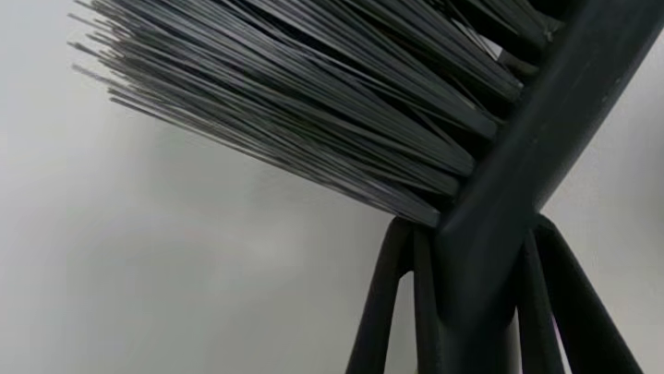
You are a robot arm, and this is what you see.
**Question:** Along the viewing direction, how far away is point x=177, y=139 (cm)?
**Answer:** Point x=177, y=139 sits about 19.0 centimetres away.

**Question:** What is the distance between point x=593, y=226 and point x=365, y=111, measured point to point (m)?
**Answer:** approx 0.088 metres

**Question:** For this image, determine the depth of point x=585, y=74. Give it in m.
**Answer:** Roughly 0.100 metres from the viewpoint.

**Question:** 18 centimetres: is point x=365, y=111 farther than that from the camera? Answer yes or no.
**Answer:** no

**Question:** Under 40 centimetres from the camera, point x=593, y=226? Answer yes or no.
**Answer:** yes

